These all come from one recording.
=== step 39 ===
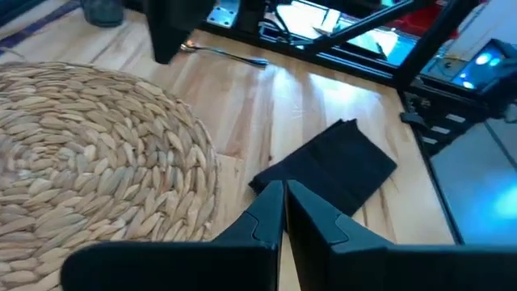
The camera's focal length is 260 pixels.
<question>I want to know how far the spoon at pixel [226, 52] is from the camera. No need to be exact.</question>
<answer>508 mm</answer>
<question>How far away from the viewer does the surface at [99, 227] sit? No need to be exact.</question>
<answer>251 mm</answer>
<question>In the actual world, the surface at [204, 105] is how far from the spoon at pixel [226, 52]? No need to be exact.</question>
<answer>158 mm</answer>
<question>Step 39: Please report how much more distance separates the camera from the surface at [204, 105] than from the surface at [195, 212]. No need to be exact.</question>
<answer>119 mm</answer>
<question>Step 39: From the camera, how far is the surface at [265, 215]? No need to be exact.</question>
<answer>72 mm</answer>
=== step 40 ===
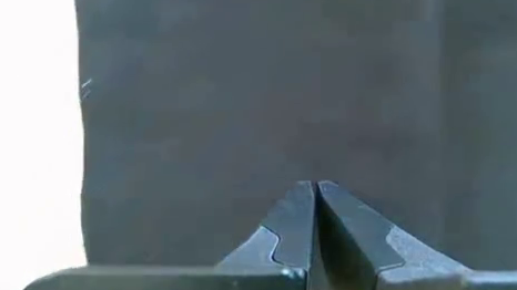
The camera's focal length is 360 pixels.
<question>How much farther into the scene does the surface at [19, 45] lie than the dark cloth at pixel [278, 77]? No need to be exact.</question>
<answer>26 mm</answer>
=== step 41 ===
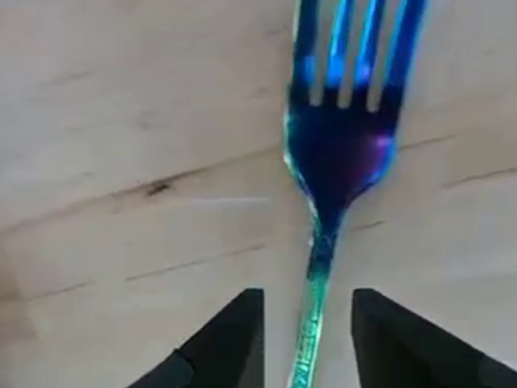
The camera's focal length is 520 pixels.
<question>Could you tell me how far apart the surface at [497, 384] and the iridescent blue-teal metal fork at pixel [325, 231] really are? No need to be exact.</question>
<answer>57 mm</answer>
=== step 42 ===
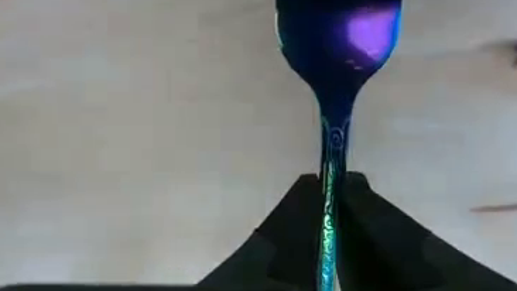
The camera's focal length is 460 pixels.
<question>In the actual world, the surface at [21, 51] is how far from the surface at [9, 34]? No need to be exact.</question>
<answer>5 mm</answer>
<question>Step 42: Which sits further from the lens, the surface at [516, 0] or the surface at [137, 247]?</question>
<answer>the surface at [137, 247]</answer>
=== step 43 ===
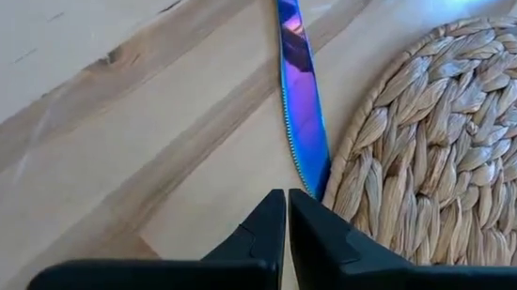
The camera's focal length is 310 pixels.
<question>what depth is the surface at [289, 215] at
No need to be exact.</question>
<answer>92 mm</answer>
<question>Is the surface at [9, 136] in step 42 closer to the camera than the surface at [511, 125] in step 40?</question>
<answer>no</answer>
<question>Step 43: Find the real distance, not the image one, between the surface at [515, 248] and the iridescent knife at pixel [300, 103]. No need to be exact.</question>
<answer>148 mm</answer>
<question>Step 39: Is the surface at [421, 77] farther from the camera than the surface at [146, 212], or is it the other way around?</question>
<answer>the surface at [421, 77]</answer>
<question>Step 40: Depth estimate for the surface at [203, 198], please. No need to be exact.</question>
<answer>110 mm</answer>
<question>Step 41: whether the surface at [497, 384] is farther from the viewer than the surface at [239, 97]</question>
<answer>no</answer>
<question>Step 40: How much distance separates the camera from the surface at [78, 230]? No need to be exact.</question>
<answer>131 mm</answer>
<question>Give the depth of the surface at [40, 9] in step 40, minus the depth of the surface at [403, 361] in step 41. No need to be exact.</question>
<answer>57 mm</answer>
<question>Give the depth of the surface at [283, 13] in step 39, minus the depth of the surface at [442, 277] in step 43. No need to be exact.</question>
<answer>627 mm</answer>
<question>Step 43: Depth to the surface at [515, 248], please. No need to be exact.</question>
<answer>168 mm</answer>
